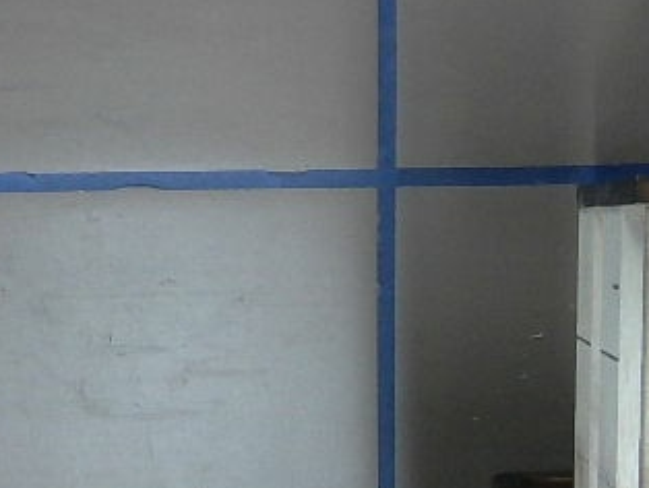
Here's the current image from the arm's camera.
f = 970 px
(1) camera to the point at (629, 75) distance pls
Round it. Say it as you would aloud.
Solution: Fifty centimetres
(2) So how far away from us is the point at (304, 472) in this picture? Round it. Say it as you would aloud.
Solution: Fifty-three centimetres
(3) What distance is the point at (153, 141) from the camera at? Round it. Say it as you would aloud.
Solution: Fifty-one centimetres
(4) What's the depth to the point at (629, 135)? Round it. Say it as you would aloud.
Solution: Fifty-one centimetres
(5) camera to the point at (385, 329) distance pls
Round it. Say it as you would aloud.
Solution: Fifty-two centimetres
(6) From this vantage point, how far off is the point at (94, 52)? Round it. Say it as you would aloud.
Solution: Fifty centimetres
